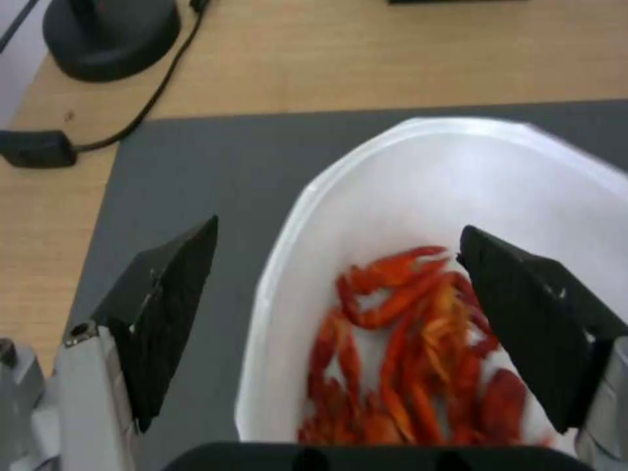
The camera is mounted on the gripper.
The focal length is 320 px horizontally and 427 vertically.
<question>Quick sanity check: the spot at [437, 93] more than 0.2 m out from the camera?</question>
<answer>Yes.</answer>
